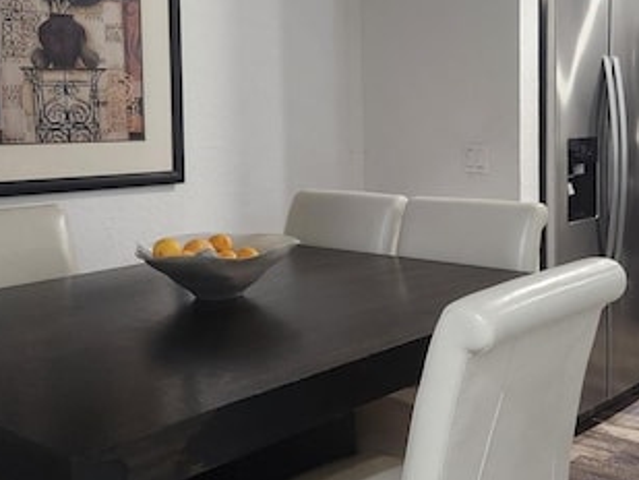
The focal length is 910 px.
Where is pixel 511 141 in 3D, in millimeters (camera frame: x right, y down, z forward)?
(700, -357, 3244)

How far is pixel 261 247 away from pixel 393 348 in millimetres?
793

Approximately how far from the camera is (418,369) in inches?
67.1

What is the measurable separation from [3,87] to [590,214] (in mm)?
2191

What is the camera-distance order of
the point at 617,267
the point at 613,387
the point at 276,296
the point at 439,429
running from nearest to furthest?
the point at 439,429
the point at 617,267
the point at 276,296
the point at 613,387

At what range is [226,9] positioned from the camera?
3.17 metres

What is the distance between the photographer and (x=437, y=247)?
260 centimetres

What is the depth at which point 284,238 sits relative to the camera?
2301 millimetres

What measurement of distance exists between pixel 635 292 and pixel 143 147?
2141 mm

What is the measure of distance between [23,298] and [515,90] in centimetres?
186

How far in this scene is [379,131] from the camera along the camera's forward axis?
3650 mm

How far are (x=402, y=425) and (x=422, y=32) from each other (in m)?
1.79

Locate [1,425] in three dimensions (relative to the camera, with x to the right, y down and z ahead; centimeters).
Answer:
(-43, 25, 130)

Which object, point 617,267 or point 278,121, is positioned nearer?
point 617,267

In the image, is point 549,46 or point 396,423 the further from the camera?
point 549,46

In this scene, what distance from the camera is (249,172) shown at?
333 centimetres

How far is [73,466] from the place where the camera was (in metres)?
1.17

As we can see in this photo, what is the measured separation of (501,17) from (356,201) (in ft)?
3.11

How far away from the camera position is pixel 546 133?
3.33m

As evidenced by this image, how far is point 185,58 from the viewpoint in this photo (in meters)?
3.08

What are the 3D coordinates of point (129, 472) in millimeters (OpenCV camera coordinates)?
(-243, 300, 1229)

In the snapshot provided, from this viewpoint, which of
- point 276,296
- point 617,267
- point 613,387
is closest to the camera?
point 617,267
